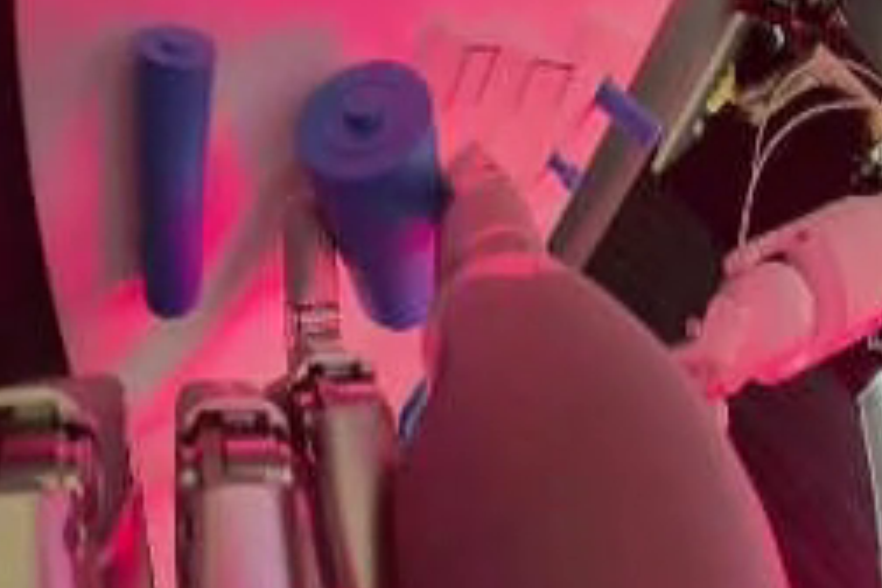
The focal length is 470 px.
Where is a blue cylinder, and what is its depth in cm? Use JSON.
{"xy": [166, 64], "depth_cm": 6.5}
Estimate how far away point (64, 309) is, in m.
0.086
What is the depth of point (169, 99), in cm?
6.9
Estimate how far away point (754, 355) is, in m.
0.366
